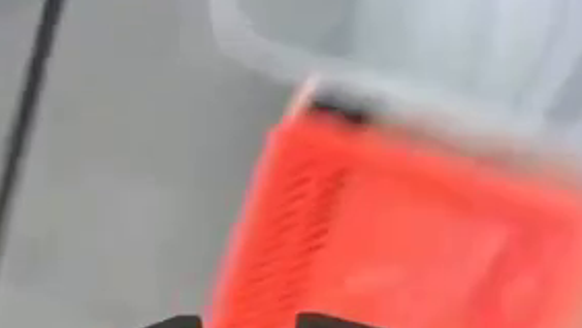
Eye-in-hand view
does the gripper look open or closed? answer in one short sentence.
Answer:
the gripper looks open, with a gap between its two dark fingertips.
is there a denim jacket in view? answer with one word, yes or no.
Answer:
no
So is pixel column 116, row 87 further from the camera than 150 centimetres, would you say?
Answer:
Nope.
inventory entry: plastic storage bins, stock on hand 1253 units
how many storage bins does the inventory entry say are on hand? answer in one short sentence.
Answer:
the entry says 1253 units are on hand.
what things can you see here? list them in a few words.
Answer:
red plastic bin, whitish translucent container, grey surface, dark gripper tips
